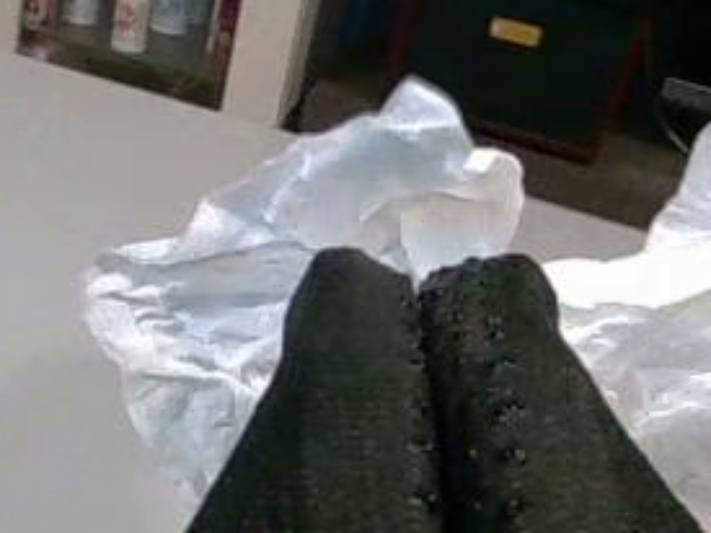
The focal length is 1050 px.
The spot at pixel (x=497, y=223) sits 119 millimeters from the camera.
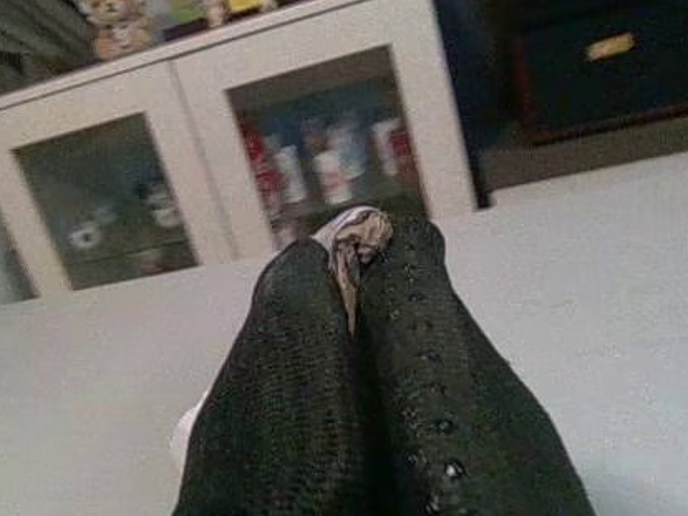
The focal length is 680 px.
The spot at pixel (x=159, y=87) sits 957 millimeters from the camera.
